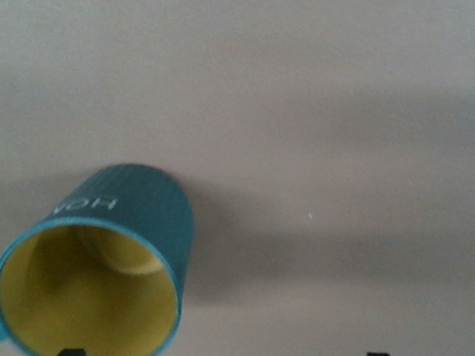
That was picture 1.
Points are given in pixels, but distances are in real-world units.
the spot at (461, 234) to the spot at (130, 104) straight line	22.1 cm
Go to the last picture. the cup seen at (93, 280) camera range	29.3 cm
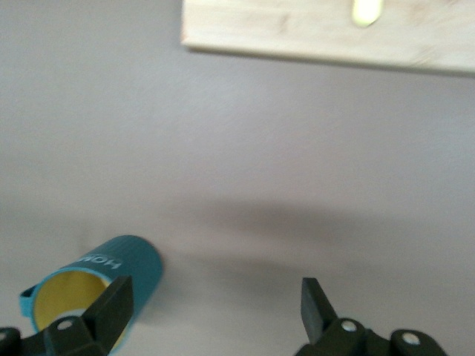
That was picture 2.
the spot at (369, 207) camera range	30.3 cm
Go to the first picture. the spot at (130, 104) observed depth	27.9 cm
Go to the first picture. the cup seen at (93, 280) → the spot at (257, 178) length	11.9 cm
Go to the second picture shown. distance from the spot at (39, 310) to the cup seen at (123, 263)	7.3 cm
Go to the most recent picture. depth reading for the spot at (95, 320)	11.3 cm
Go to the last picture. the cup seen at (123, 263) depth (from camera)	25.9 cm
